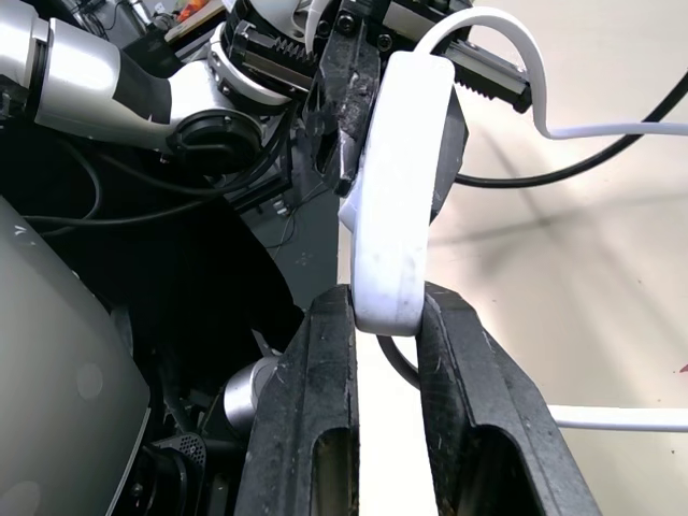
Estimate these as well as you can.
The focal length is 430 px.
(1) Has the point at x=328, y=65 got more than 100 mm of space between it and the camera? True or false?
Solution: true
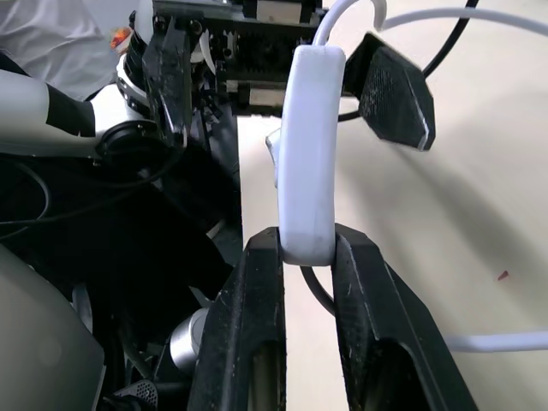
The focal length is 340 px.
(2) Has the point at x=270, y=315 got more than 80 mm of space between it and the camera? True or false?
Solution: false
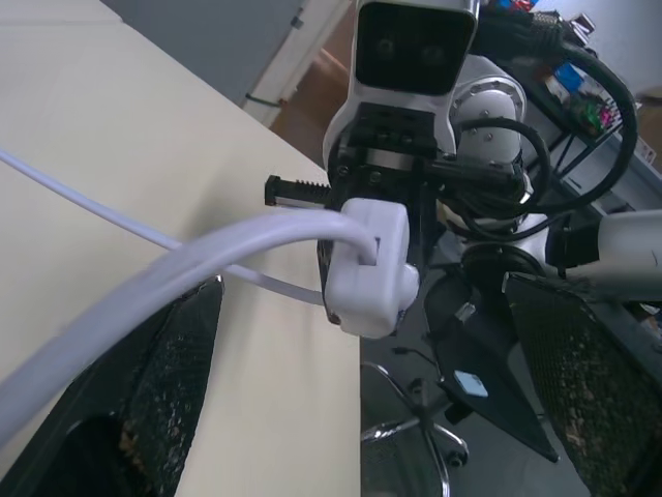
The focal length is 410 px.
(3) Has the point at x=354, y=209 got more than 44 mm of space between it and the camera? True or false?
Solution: true
